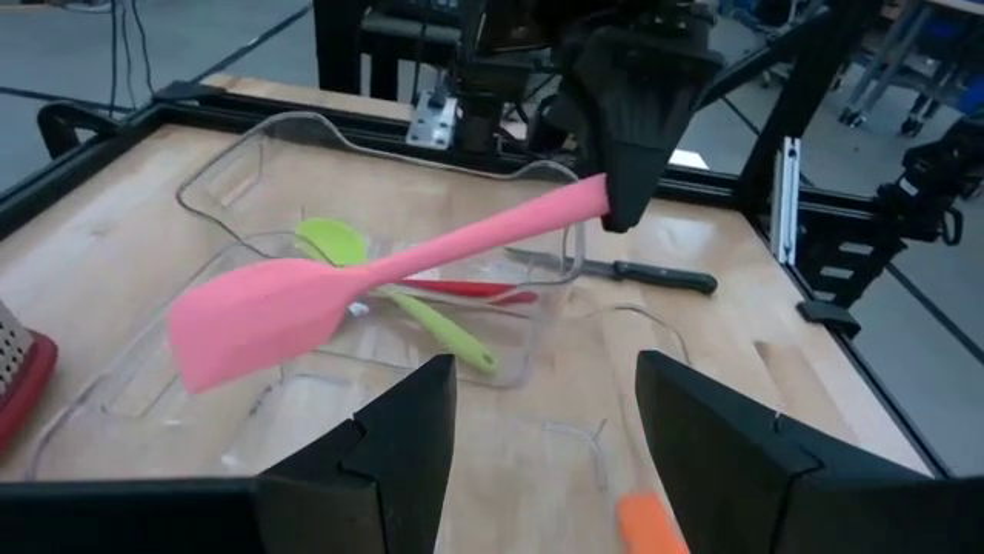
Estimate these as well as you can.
Suppose someone mistakenly exchanged the positions of the green utensil at (335, 239) and the steel-bladed knife at (657, 276). Would the steel-bladed knife at (657, 276) end up on the left or right of the green utensil at (335, 239) from this camera's view? left
Of the two ends of the x-interval covering the green utensil at (335, 239) and the steel-bladed knife at (657, 276), which, right or left, is set by the steel-bladed knife at (657, 276)? right
